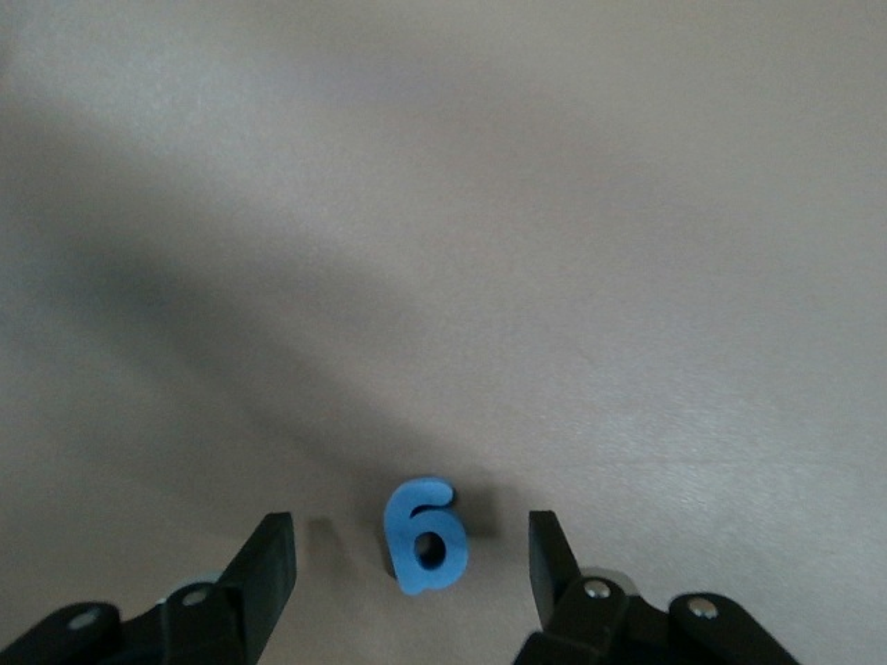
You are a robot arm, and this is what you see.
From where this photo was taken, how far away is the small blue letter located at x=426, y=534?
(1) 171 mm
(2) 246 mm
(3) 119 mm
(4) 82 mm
1

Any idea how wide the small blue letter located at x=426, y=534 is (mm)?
23 mm

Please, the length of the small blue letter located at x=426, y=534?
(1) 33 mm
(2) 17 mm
1

